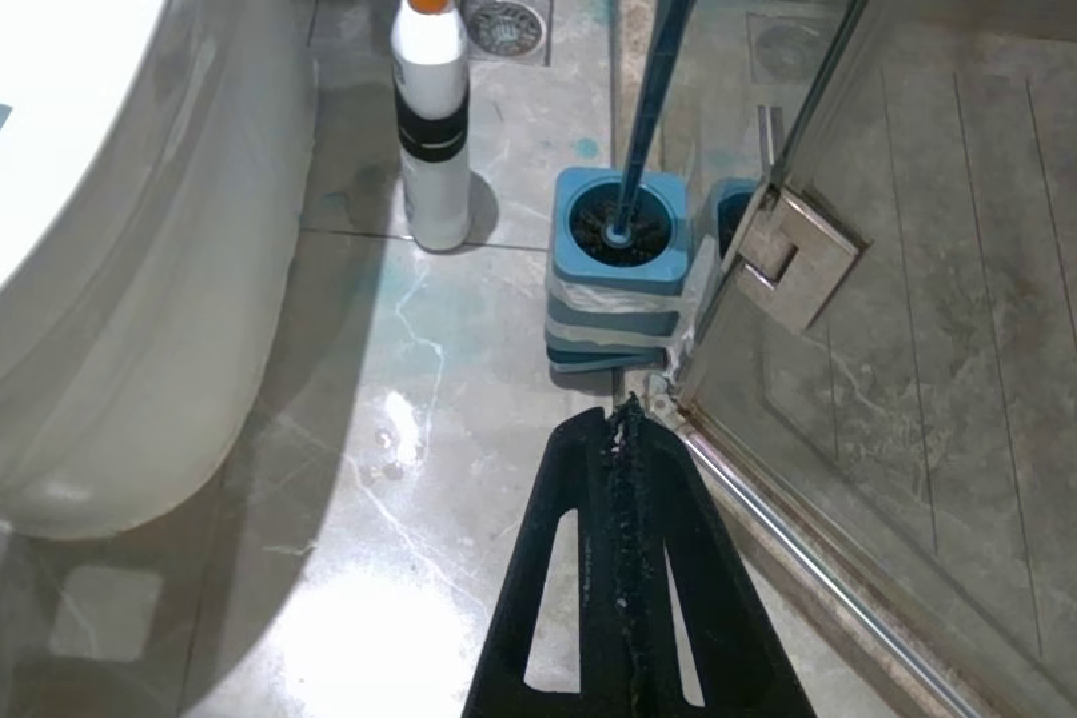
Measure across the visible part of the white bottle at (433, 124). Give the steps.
Real size ~ 5.4 cm
Edges: (398, 126), (468, 123)
Apparent size = sqrt((468 - 398)**2 + (126 - 123)**2) = 70 px
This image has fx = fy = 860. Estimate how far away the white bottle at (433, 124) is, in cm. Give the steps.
Distance = focal length * real size / apparent size = 860 * 5.4 / 70 = 66.3 cm
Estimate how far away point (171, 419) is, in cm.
62.8
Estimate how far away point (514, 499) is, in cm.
73.3
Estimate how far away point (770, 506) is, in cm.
69.3
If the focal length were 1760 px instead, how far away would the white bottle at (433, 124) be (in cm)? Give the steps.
Distance = focal length * real size / apparent size = 1760 * 5.4 / 70 = 135.8 cm
